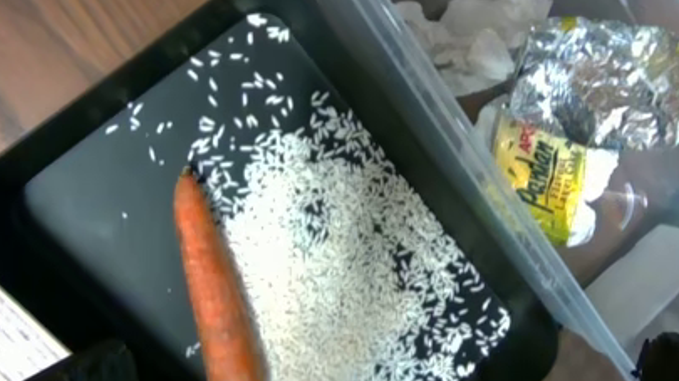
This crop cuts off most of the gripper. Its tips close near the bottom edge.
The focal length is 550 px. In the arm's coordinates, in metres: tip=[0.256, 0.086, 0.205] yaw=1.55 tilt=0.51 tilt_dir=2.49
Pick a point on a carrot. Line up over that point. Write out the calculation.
Carrot: at (222, 319)
Going straight down, the gripper lands at: (258, 215)
Offset right in the picture ≈ -0.020 m
Offset up in the picture ≈ -0.050 m
Picture right, in the arm's axes = (cos(yaw), sin(yaw)) = (cos(1.55), sin(1.55)) = (0.021, 1.000)
Picture up, in the arm's axes = (-sin(yaw), cos(yaw)) = (-1.000, 0.021)
Move = offset right × picture right + offset up × picture up = -0.020 × (0.021, 1.000) + (-0.050) × (-1.000, 0.021) = (0.050, -0.021) m
Target = tip + move = (0.256, 0.086) + (0.050, -0.021) = (0.306, 0.065) m
Distance to move = √(0.050² + (-0.021)²) = 0.054 m
Lined up before the move (within 0.02 m)? 0.054 ≥ 0.02, so no
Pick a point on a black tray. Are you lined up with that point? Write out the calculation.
Black tray: at (91, 291)
Going straight down, the gripper lands at: (258, 215)
Offset right in the picture ≈ -0.083 m
Offset up in the picture ≈ -0.038 m
Picture right, in the arm's axes = (cos(yaw), sin(yaw)) = (cos(1.55), sin(1.55)) = (0.021, 1.000)
Picture up, in the arm's axes = (-sin(yaw), cos(yaw)) = (-1.000, 0.021)
Move = offset right × picture right + offset up × picture up = -0.083 × (0.021, 1.000) + (-0.038) × (-1.000, 0.021) = (0.036, -0.084) m
Target = tip + move = (0.256, 0.086) + (0.036, -0.084) = (0.292, 0.002) m
Distance to move = √(0.036² + (-0.084)²) = 0.091 m
Lined up (within 0.02 m)? 0.091 ≥ 0.02, so no
